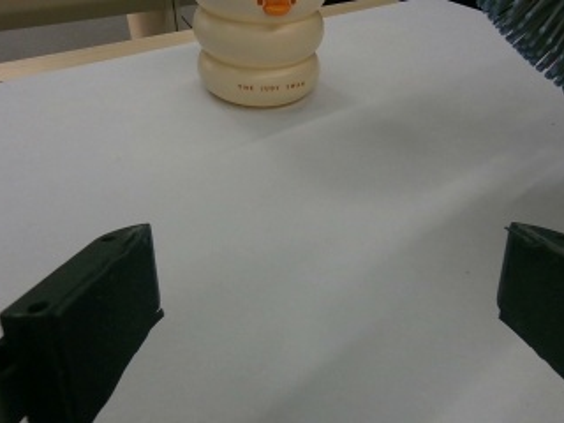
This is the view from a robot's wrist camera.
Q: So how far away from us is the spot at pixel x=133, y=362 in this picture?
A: Estimated at 16.1 centimeters.
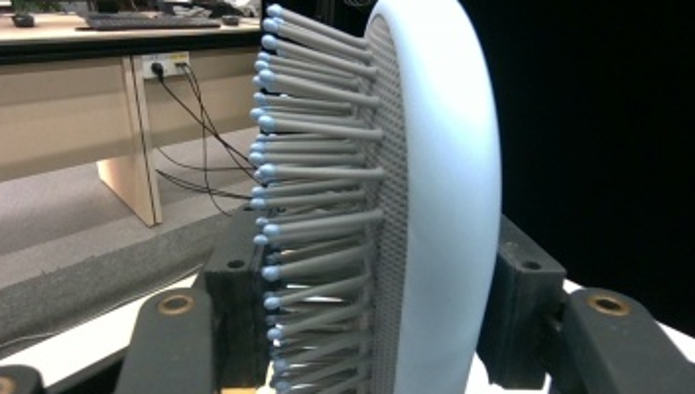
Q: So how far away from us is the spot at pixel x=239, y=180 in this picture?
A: Estimated at 212.2 centimeters.
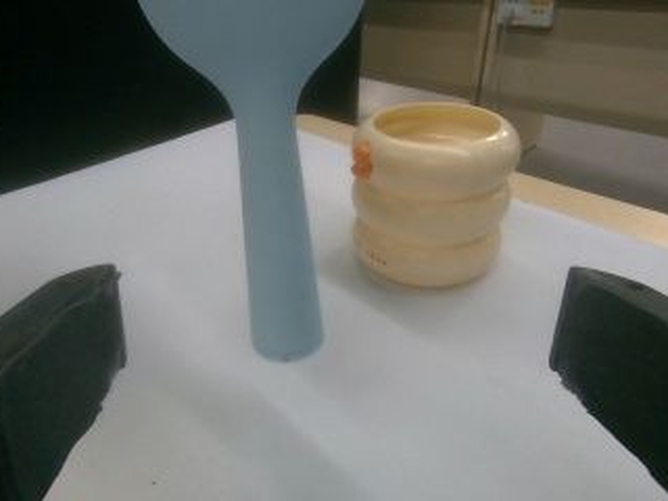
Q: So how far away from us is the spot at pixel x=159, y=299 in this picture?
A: Estimated at 30.6 centimeters.
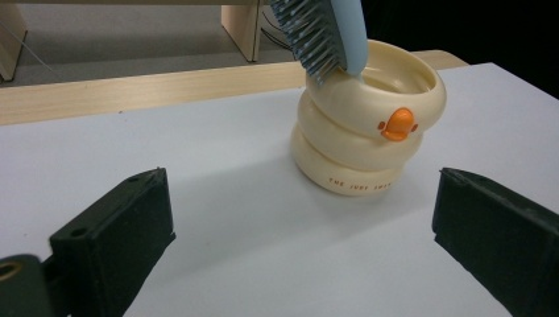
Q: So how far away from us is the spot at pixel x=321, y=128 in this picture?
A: Estimated at 21.1 centimeters.
